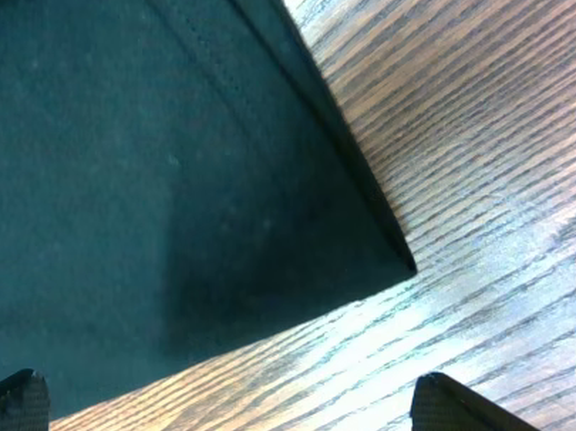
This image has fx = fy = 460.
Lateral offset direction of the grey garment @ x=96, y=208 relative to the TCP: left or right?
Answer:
left
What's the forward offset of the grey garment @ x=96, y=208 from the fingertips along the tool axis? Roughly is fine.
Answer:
73 mm
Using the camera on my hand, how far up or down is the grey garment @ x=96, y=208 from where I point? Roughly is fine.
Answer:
up by 12 mm
